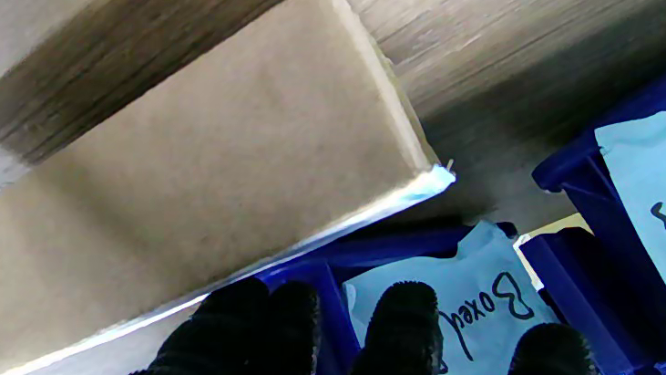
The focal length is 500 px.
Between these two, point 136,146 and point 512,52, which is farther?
point 512,52

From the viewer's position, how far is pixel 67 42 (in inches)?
4.33

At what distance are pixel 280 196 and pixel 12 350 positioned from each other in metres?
0.086

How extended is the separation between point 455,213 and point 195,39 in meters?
0.225

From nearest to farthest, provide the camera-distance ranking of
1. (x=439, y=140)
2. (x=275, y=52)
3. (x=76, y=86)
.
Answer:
(x=275, y=52), (x=76, y=86), (x=439, y=140)

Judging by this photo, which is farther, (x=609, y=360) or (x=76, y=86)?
(x=609, y=360)

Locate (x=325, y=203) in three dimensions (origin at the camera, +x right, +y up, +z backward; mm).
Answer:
(-2, -3, -98)

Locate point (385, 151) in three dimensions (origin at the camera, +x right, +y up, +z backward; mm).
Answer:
(9, 7, -95)

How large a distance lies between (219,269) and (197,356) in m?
0.022

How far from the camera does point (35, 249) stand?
117mm

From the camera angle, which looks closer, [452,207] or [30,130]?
[30,130]

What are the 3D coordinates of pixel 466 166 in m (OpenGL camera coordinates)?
(0.064, 0.011, -0.256)

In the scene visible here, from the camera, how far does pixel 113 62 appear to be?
12.1 cm

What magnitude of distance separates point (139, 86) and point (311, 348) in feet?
0.272

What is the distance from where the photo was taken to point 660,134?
23.4cm

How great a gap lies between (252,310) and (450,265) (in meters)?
0.209

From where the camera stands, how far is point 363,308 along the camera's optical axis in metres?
0.275

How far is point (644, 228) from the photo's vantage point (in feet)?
0.757

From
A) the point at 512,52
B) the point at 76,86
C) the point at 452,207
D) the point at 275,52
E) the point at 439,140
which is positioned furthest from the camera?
the point at 452,207

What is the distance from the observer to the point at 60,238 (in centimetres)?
11.6

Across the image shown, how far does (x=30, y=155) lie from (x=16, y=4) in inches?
2.30

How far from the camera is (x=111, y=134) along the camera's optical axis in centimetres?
10.8

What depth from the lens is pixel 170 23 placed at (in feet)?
0.382
